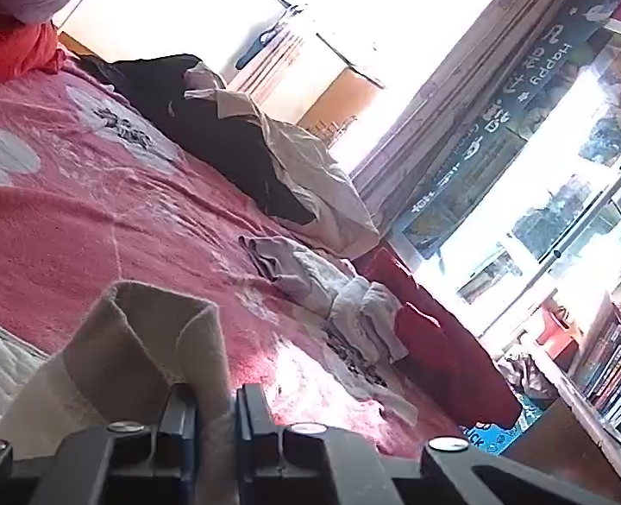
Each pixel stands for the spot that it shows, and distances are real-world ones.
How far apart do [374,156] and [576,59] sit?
900mm

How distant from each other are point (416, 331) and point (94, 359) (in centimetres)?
83.3

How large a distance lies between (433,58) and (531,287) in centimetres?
101.5

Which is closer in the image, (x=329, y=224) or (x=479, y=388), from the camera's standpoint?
(x=479, y=388)

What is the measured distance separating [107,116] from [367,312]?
18.65 inches

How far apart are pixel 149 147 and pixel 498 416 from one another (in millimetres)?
689

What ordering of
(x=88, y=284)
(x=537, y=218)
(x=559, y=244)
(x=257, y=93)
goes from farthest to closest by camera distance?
(x=257, y=93)
(x=537, y=218)
(x=559, y=244)
(x=88, y=284)

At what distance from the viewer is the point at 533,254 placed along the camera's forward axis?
2094 millimetres

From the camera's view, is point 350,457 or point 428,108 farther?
point 428,108

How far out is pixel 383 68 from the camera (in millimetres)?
3666

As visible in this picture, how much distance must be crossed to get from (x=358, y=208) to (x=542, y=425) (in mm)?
714

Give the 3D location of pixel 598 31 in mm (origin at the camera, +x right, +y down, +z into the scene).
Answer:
(1145, -841, 2224)

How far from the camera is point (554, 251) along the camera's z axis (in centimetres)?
190.7

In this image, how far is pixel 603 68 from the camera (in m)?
2.209

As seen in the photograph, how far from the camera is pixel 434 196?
2463 mm

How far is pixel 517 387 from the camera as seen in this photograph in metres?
1.816

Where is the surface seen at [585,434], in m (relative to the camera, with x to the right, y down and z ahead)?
(0.674, 0.431, 1.410)

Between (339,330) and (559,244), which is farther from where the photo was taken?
(559,244)

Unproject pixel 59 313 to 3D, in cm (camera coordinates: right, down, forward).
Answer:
(-17.1, 4.3, 41.7)

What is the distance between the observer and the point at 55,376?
153 mm

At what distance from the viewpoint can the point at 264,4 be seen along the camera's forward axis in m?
3.483

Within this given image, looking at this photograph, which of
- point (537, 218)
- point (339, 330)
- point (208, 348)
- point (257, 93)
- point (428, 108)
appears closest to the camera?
point (208, 348)

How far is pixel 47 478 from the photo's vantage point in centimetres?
8.1
